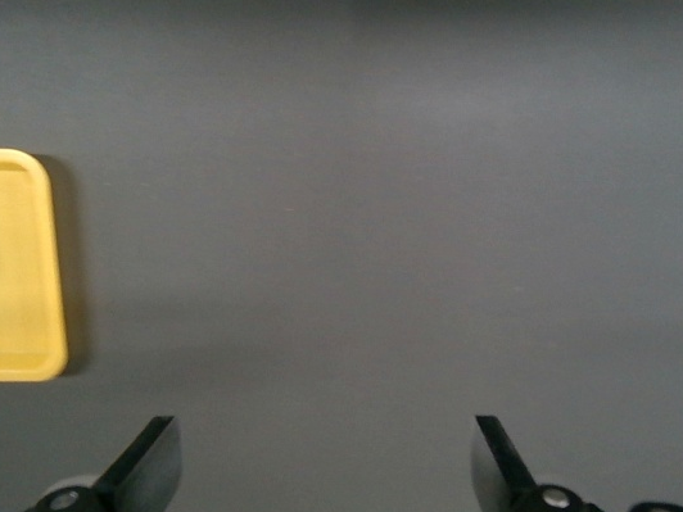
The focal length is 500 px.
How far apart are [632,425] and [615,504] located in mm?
120

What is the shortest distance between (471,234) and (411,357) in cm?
16.9

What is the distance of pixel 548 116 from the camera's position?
566mm

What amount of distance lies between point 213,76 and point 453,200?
305 mm

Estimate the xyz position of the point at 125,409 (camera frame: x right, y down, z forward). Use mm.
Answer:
(-270, 192, 620)

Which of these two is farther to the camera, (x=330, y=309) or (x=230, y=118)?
(x=330, y=309)

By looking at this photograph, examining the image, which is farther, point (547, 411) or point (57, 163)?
point (547, 411)

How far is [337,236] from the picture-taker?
586 mm

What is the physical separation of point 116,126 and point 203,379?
314 millimetres

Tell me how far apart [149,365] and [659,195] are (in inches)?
25.66

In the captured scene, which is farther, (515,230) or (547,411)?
(547,411)

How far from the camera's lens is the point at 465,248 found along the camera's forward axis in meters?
0.594

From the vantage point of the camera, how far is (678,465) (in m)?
0.660

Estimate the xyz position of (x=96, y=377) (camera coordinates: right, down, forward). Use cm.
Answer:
(-30.1, 15.0, 61.1)

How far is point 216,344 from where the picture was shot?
60.7 cm

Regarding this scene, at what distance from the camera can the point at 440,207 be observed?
1.912ft

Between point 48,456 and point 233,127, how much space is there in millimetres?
476

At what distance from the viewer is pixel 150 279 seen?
23.19 inches

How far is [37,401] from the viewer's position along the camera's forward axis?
0.614m

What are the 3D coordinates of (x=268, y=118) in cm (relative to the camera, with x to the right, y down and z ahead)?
(-8.1, -15.4, 55.8)

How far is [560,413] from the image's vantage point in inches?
25.17
